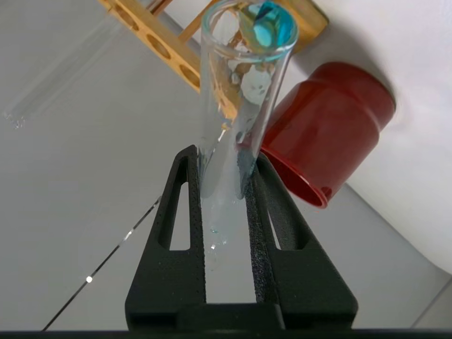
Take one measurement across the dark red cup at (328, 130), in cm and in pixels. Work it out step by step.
Real span ≈ 7.4 cm
Opposite edges: (285, 96), (363, 159)
Span in the image = √((363 - 285)² + (159 - 96)²) = 100 px
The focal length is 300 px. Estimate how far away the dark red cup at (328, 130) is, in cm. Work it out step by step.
Depth = focal length × real span / span in the image = 300 × 7.4 / 100 = 22.2 cm
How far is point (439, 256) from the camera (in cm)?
41.6
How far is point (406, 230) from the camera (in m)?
0.42
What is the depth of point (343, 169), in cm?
21.8
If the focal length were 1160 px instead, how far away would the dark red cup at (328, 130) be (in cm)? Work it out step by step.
Depth = focal length × real span / span in the image = 1160 × 7.4 / 100 = 85.8 cm
